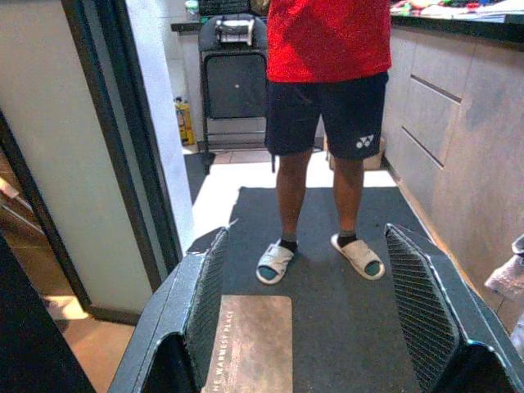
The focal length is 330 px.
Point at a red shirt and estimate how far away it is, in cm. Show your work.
Location: (322, 40)
Endpoints: (268, 41), (389, 41)
Span in the image = 389 - 268 = 121 px
Actual span: about 32.8 cm
Distance = focal length * actual span / span in the image = 330 * 32.8 / 121 = 89.5 cm
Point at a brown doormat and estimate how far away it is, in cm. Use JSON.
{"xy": [251, 359], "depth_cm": 96.1}
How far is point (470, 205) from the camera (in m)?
1.121
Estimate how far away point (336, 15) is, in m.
0.838
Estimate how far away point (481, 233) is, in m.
1.068
